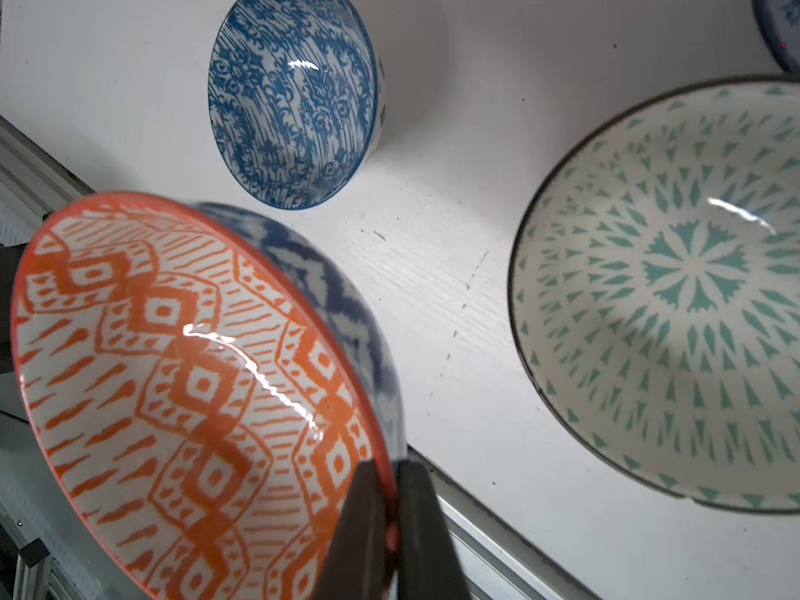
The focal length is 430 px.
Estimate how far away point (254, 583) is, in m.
0.126
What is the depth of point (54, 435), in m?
0.128
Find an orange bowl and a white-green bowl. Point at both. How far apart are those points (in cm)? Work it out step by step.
Orange bowl: at (190, 390), depth ≈ 15.0 cm
White-green bowl: at (749, 290), depth ≈ 15.7 cm
Gap in the image plane ≈ 20.2 cm
Depth gap = 15.7 - 15.0 = 0.7 cm
Distance = √(gap in the image plane² + depth gap²) = √(20.2² + 0.7²) = 20.2 cm
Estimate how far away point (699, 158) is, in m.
0.149
